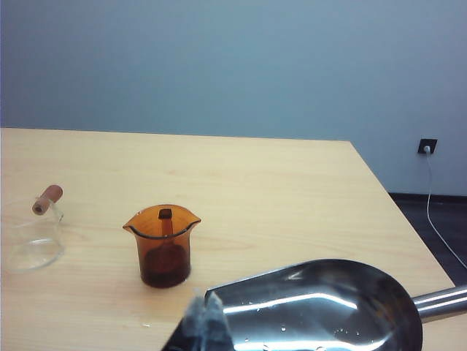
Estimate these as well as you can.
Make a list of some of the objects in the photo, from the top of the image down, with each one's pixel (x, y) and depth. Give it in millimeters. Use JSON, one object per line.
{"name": "black wall socket", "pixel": [431, 142], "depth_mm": 1918}
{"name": "amber glass cup", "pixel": [161, 232], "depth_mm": 344}
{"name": "metal scoop", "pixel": [321, 305], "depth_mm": 280}

